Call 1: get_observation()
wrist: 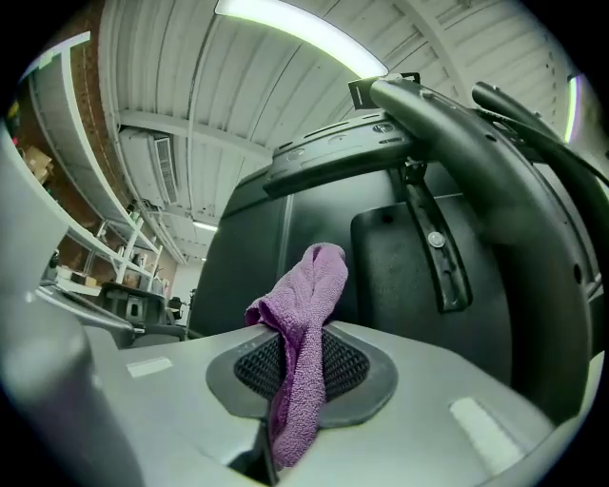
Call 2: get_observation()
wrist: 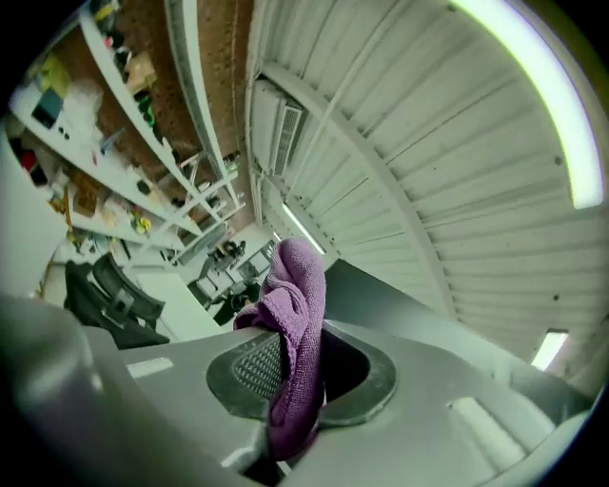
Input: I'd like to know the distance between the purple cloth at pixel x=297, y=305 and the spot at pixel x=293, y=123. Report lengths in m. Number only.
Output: 1.785
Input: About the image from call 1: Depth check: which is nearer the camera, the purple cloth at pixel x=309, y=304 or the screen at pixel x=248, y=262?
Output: purple cloth
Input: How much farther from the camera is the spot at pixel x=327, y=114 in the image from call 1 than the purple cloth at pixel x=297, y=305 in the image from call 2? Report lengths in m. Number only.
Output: 1.040
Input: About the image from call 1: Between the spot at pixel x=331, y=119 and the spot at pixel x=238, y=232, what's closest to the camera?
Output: spot at pixel x=238, y=232
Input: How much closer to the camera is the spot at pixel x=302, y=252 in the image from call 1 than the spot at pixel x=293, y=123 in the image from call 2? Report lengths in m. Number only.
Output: 1.042
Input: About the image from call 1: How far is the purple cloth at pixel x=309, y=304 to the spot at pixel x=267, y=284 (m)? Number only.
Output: 0.134
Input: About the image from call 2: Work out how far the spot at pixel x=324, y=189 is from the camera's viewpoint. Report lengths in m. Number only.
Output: 2.033
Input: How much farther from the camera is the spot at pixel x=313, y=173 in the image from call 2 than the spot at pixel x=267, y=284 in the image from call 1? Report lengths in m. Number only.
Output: 1.747
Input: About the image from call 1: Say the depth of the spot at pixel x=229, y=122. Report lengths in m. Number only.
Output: 1.158
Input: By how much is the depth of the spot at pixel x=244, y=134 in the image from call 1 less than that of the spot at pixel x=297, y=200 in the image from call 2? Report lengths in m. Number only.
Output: 1.603
